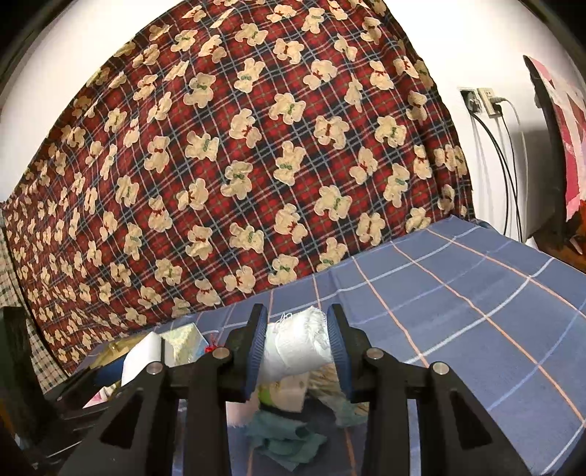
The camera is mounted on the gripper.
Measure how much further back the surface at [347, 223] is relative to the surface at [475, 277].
From the camera, the surface at [347, 223] is more distant than the surface at [475, 277] by 8 inches.

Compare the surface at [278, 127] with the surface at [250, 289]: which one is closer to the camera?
Comparing the surface at [278, 127] with the surface at [250, 289], the nearer to the camera is the surface at [278, 127].

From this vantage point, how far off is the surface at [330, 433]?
The distance from the camera to the surface at [330, 433] is 6 inches.

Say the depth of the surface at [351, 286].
The distance between the camera and the surface at [351, 286] comes out to 14 inches.

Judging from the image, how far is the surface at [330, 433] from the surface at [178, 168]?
As the crow flies, the surface at [330, 433] to the surface at [178, 168] is 19 inches.

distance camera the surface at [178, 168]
Seen from the camera, the surface at [178, 168] lies at a depth of 15 inches.

